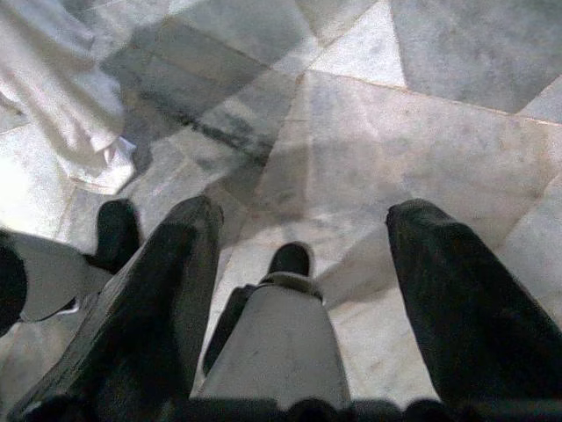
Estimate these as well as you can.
The distance from the surface at <430, 104> to the surface at <295, 15> is 0.291 m.
In this image, the depth of the surface at <233, 54> is roughly 0.638 m.
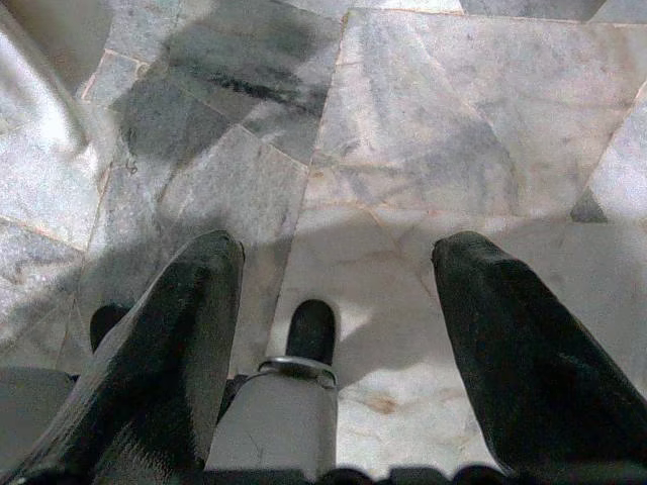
The distance from the surface at <328, 192> to the surface at <122, 76> is 0.390 m.
In this image, the depth of the surface at <604, 166> is roughly 0.641 m.
